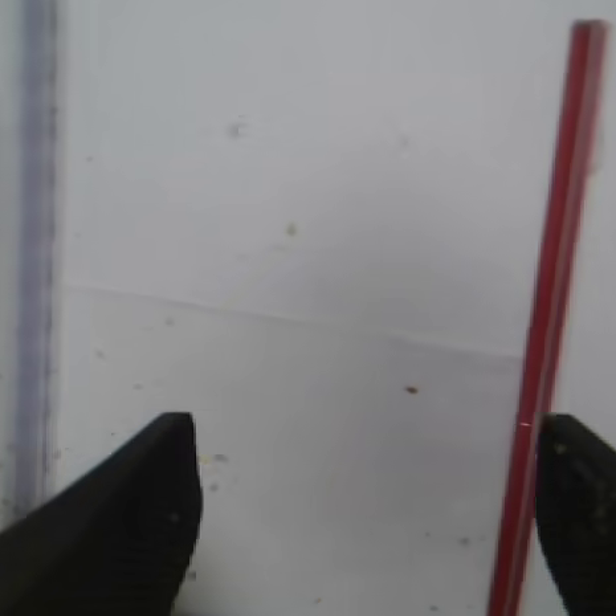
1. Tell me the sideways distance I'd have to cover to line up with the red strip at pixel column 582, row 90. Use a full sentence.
To be in line with the red strip at pixel column 582, row 90, the fingertips should slide 6 centimeters right.
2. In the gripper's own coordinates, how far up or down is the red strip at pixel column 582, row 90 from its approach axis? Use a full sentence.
In gripper coordinates, the vertical correction needed to align with the red strip at pixel column 582, row 90 is 6 centimeters up.
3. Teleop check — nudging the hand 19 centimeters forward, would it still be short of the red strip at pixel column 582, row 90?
No.
